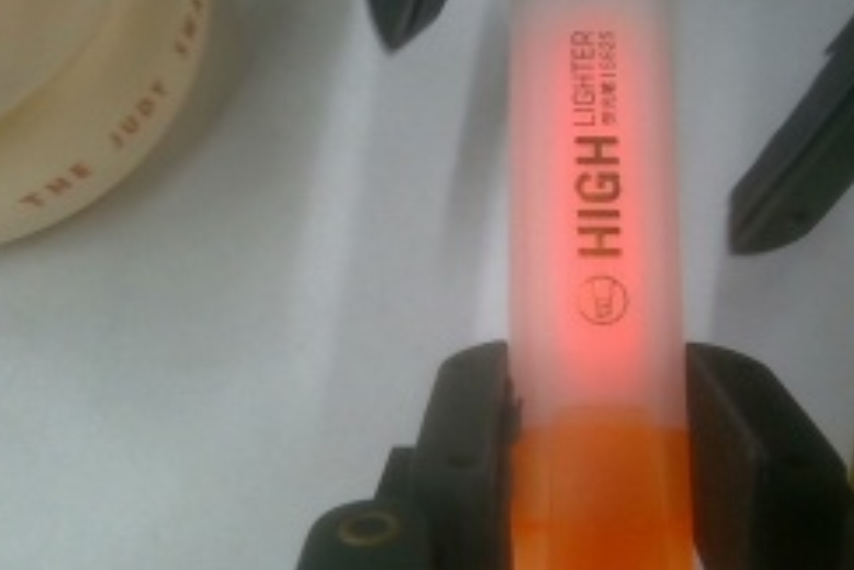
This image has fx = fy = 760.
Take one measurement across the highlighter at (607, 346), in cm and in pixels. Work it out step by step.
Real size ≈ 1.9 cm
Edges: (512, 346), (680, 346)
Size in the image = 680 − 512 = 168 px
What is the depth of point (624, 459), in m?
0.081
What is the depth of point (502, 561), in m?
0.076
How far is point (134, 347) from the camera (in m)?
0.145
